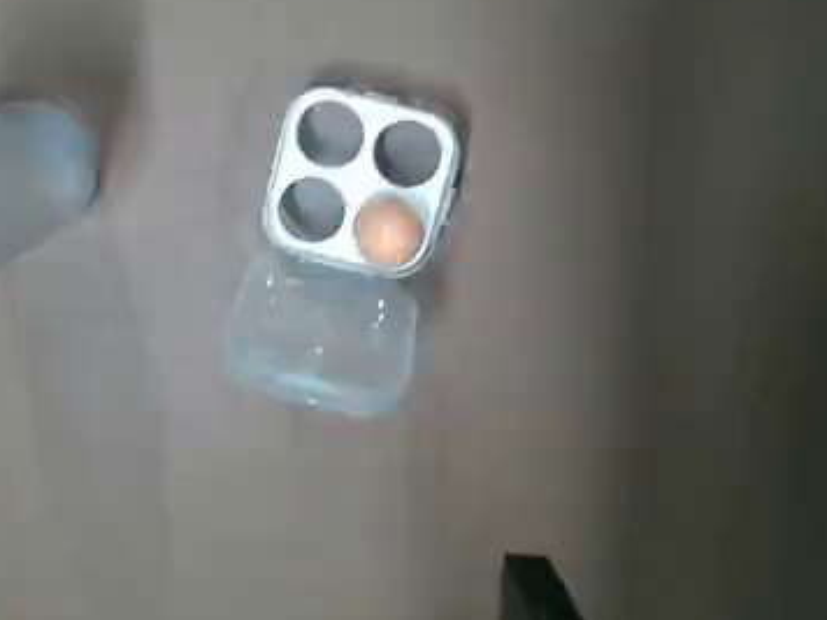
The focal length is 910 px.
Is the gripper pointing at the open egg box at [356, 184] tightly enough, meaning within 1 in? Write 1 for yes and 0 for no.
0
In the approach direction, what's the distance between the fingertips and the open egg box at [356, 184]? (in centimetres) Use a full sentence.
The gripper's remaining advance to be level with the open egg box at [356, 184] is 39.0 cm.
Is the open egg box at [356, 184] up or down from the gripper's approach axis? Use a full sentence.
In the gripper's own frame, the vertical direction toward the open egg box at [356, 184] is up.
